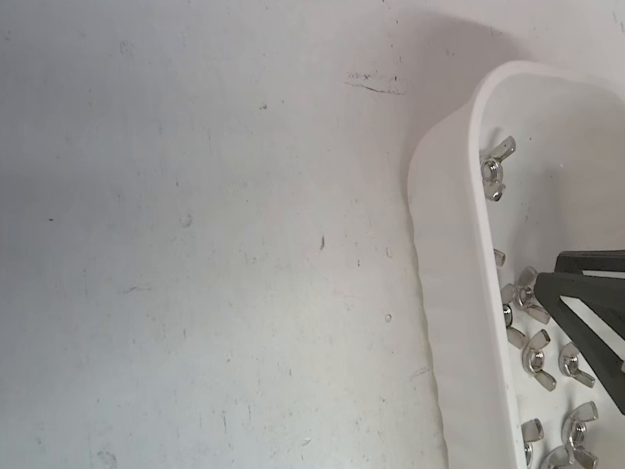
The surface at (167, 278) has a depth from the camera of 18.4 centimetres.
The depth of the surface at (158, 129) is 18.6 centimetres.
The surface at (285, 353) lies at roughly 19.8 centimetres from the camera.
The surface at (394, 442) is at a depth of 21.4 centimetres.
